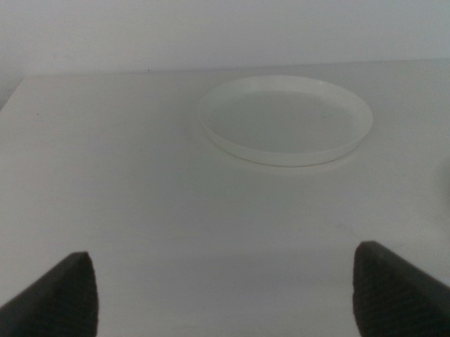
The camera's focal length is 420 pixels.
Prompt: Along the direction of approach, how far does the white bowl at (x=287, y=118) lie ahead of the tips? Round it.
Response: approximately 37 cm

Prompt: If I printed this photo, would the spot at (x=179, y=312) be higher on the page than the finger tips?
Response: no

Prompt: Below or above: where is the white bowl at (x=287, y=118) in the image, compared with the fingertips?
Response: above

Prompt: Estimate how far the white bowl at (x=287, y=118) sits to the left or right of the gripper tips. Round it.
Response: right: 8 cm

